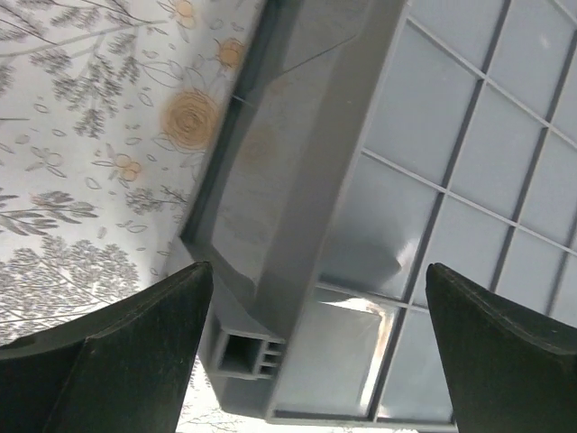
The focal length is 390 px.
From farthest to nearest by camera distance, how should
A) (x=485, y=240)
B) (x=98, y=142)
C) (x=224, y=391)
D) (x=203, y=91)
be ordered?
(x=203, y=91)
(x=98, y=142)
(x=485, y=240)
(x=224, y=391)

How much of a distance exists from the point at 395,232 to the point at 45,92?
21.9cm

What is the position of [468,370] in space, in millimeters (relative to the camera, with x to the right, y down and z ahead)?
(50, 43, 103)

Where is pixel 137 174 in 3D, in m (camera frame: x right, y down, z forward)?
(-0.098, -0.027, 0.265)

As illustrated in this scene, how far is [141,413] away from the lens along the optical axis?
9.6 centimetres

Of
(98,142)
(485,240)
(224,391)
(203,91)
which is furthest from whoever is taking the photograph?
(203,91)

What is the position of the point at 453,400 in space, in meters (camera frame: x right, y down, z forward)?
(0.051, 0.057, 0.114)

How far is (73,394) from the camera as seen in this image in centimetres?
7.1

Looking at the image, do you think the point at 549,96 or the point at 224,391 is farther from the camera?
the point at 549,96

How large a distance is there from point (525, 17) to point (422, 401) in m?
0.17

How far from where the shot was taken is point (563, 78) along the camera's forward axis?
0.17 metres

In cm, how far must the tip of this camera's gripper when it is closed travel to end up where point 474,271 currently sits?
6.8

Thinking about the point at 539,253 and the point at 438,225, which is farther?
the point at 539,253

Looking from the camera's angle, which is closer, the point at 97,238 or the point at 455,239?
the point at 455,239

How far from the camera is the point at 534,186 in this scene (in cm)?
16.8

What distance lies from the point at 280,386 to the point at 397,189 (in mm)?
80

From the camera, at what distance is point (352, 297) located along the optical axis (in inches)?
5.36

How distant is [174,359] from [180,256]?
149mm

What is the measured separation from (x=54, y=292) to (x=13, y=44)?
146mm

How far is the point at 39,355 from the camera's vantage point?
0.07 m

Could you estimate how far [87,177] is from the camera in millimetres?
253

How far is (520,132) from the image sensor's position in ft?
0.53

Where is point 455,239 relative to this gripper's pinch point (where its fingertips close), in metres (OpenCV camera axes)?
(0.056, -0.011, 0.004)

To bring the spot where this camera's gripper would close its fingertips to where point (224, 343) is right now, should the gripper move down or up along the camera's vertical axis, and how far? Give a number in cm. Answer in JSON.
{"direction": "down", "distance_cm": 2.2}

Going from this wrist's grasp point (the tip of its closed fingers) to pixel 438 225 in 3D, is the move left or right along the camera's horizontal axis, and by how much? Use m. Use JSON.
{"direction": "right", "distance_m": 0.047}

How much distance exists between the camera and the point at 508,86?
0.507 ft

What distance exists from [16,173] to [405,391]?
0.24 metres
